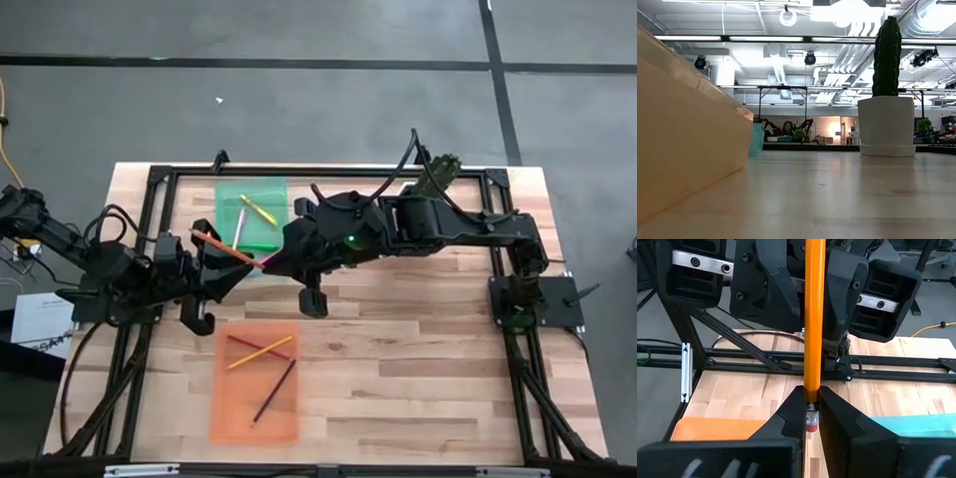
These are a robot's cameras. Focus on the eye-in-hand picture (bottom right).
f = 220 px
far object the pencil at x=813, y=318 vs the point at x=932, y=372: point at x=932, y=372
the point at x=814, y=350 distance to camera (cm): 10
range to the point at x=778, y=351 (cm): 66
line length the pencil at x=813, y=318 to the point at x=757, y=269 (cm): 7
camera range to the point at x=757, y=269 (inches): 5
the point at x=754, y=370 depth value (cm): 61
